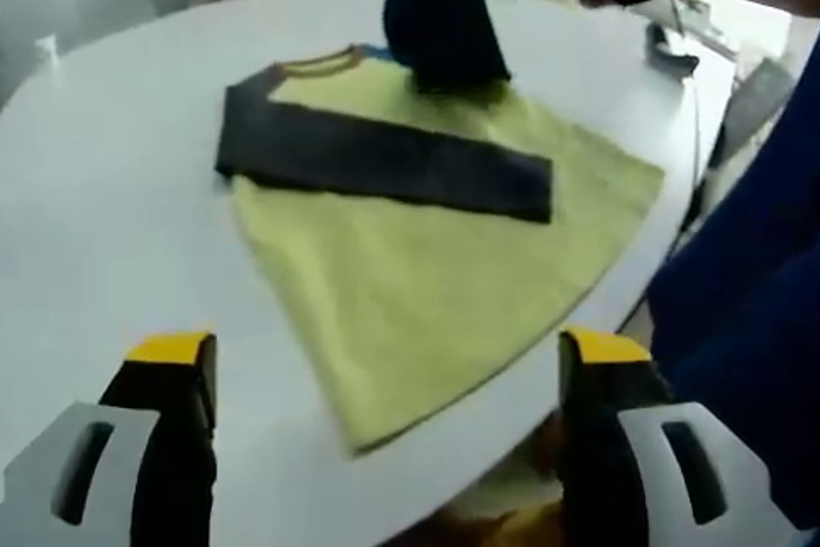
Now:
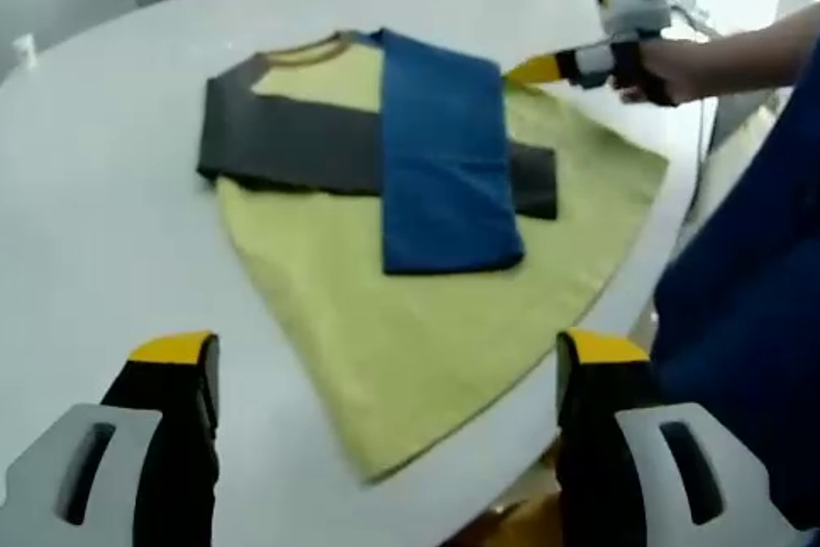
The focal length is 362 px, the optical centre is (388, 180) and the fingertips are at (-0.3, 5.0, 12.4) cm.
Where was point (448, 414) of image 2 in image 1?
[437, 392]
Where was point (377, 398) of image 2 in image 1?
[370, 375]
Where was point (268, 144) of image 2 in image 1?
[282, 148]
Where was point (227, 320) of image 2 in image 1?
[233, 308]
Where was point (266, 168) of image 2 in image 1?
[280, 169]
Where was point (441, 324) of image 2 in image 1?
[436, 313]
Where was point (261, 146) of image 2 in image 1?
[276, 149]
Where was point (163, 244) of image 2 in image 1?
[178, 238]
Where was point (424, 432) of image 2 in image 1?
[413, 408]
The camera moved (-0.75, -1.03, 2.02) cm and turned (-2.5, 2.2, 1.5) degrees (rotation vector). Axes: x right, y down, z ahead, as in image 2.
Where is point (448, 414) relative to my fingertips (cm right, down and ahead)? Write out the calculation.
Match in image 1: (437, 392)
Lens distortion: too large to triangulate
Depth ≈ 14.6 cm
Right of the camera ≈ 2.9 cm
Down from the camera ≈ 11.3 cm
From the fingertips = (right, down, depth) - fingertips = (2.9, 11.3, 14.6) - (-0.3, 5.0, 12.4) = (3.2, 6.3, 2.2) cm
Would closing now pinch that exact spot? no
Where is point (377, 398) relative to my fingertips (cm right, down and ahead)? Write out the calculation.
Match in image 1: (370, 375)
Lens distortion: too large to triangulate
Depth ≈ 15.1 cm
Right of the camera ≈ -0.5 cm
Down from the camera ≈ 10.5 cm
From the fingertips = (right, down, depth) - fingertips = (-0.5, 10.5, 15.1) - (-0.3, 5.0, 12.4) = (-0.2, 5.5, 2.7) cm
Would closing now pinch that exact spot? no
